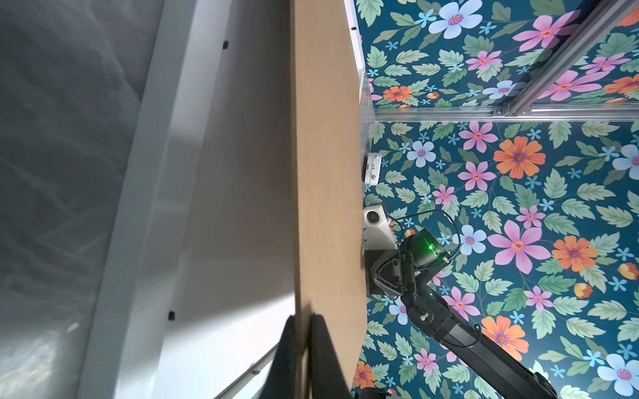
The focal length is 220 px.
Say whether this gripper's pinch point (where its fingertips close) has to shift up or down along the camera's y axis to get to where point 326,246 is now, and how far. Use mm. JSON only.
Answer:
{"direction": "up", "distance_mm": 29}

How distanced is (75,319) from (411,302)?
0.416m

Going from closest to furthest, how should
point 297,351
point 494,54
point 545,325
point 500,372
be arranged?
point 297,351
point 500,372
point 494,54
point 545,325

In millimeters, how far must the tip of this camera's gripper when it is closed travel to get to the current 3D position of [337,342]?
57

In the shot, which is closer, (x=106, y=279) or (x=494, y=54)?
(x=106, y=279)

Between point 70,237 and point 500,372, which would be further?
point 500,372

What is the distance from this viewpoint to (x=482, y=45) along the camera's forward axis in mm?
476

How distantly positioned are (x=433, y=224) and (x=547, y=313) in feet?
1.153

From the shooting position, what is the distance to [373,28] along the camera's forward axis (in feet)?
1.546

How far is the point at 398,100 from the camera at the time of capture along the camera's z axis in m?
0.727

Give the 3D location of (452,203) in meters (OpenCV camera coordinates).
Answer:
(0.473, 0.006, 0.723)

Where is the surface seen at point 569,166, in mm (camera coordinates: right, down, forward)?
(736, -93, 621)

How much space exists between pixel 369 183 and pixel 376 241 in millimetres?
325

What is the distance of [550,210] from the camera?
629 mm

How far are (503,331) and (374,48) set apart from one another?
2.687 feet

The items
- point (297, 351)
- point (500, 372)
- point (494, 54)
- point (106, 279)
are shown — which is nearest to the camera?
point (297, 351)

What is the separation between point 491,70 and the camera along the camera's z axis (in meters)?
0.539

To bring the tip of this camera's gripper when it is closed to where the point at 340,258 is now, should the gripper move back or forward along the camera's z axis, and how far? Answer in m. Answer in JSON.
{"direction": "forward", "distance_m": 0.063}

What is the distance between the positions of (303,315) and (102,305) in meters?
0.095

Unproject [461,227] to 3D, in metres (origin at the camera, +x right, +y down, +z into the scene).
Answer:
(0.493, 0.076, 0.708)

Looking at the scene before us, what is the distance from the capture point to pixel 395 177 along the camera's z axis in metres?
0.796

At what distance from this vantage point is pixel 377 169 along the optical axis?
2.145 feet

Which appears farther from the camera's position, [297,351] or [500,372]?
[500,372]

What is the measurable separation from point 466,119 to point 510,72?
0.184m

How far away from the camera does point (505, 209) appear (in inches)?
26.31

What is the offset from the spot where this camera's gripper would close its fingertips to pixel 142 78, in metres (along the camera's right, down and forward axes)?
(-0.079, -0.107, 0.013)

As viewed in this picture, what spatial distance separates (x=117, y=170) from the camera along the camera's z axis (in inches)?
4.05
